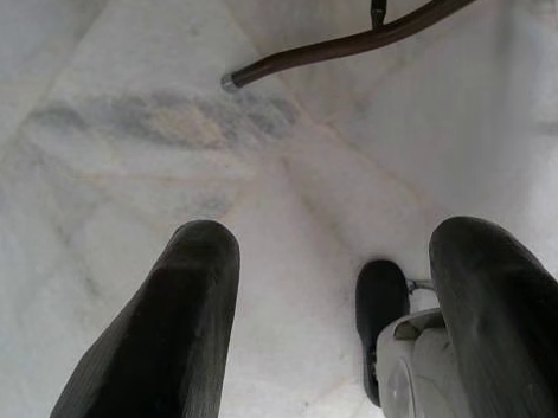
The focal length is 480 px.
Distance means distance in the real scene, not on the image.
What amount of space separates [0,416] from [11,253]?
0.228 m

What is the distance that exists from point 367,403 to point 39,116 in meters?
0.600

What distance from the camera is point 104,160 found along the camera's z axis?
0.684 metres

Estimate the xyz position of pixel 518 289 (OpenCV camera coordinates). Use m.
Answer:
(0.036, 0.012, 0.071)

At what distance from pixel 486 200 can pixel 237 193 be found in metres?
0.334

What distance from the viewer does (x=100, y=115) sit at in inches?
27.01

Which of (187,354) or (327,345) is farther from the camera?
(327,345)

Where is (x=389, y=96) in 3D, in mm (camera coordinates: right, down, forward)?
(148, -151, 645)

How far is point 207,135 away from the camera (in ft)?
2.196

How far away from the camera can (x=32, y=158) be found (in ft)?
2.284

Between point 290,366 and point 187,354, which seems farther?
point 290,366

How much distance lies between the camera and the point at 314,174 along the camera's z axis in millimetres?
653

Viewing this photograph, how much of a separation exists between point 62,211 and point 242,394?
14.01 inches

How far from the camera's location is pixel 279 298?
2.142ft

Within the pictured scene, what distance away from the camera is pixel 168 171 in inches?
26.53

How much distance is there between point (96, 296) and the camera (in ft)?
2.233

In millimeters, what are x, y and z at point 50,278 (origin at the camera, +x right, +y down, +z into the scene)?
(-318, 98, 689)

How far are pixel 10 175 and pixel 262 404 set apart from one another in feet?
1.557

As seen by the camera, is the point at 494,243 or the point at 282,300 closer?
the point at 494,243

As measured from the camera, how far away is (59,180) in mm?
692

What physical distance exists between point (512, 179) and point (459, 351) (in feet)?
2.021
